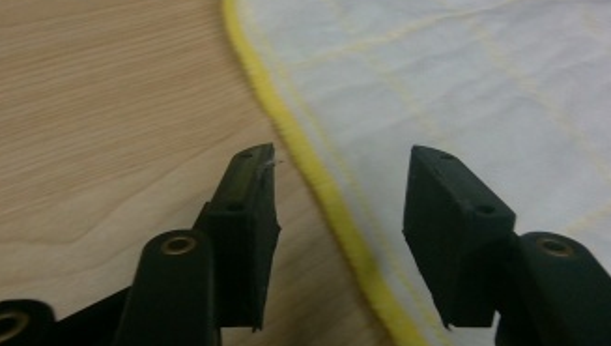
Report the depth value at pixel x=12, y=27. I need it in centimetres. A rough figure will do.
Depth: 16 centimetres.

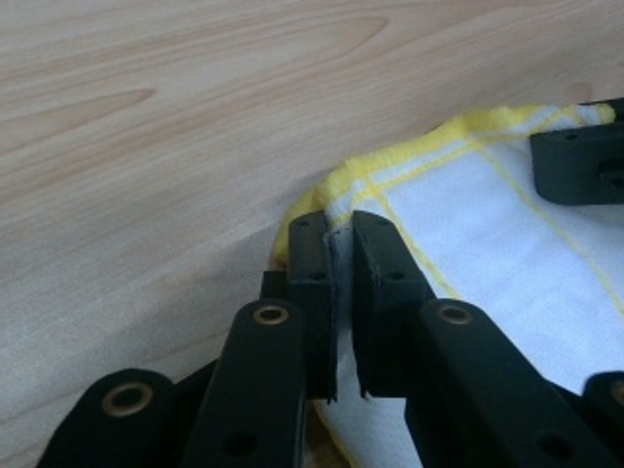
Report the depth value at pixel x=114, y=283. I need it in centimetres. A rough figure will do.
Depth: 10 centimetres.

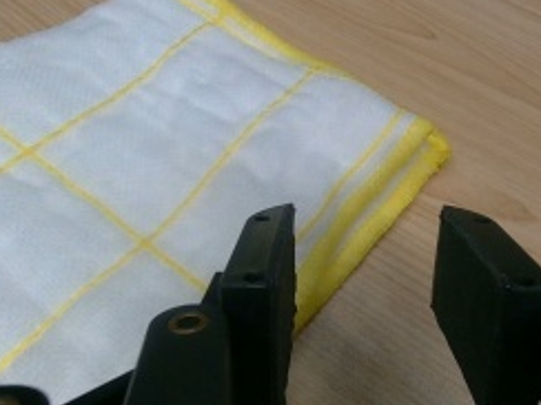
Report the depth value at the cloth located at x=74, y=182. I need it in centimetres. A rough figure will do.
Depth: 15 centimetres.

